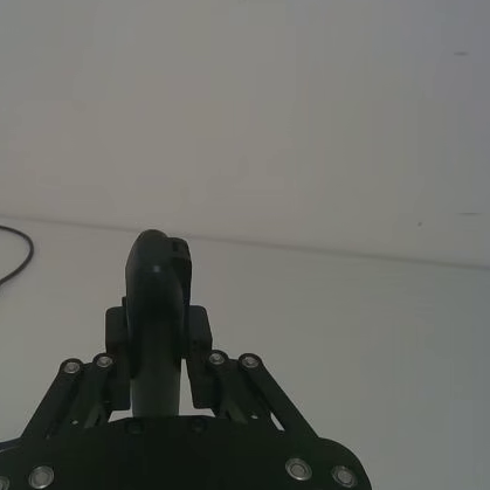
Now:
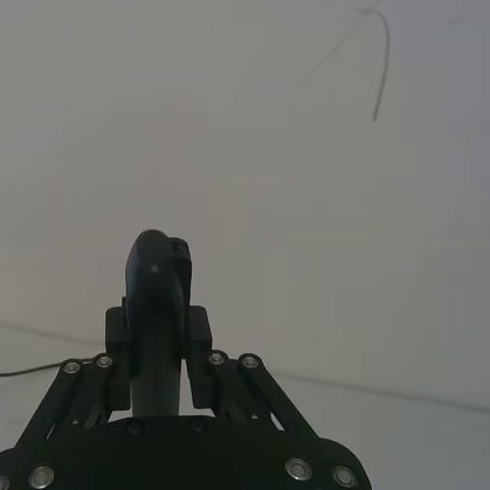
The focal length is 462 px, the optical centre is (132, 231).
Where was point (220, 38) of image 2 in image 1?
out of view
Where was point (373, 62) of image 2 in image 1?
out of view
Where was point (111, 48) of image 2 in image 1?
out of view
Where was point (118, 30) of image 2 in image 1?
out of view
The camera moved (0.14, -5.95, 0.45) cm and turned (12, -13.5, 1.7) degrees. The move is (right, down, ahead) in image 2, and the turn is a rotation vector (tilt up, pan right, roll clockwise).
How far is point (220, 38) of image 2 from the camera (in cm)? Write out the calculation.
Same point in image 1: out of view, so can't triangulate
Depth ≈ 47.4 cm
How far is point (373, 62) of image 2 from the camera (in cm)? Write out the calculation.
Same point in image 1: out of view, so can't triangulate
Depth ≈ 42.6 cm
